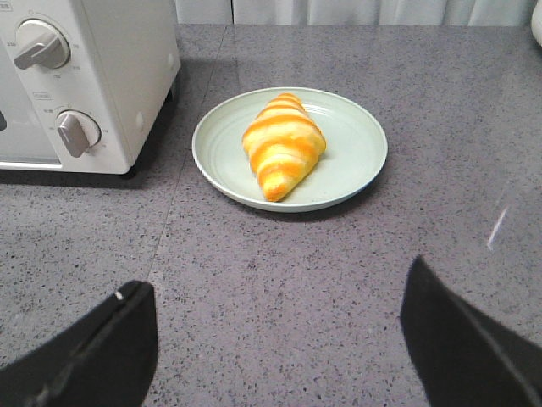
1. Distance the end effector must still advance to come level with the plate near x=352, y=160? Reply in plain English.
The axial distance from the jaws to the plate is 32.0 centimeters.
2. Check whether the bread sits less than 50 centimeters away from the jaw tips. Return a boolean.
True
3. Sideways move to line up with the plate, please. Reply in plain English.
The sideways correction needed to align the end effector with the plate is 8.2 centimeters right.
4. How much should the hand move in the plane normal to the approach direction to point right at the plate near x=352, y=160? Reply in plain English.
To line the gripper up with the plate near x=352, y=160 in its own frame, it should move 8.2 centimeters right and 4.9 centimeters down.
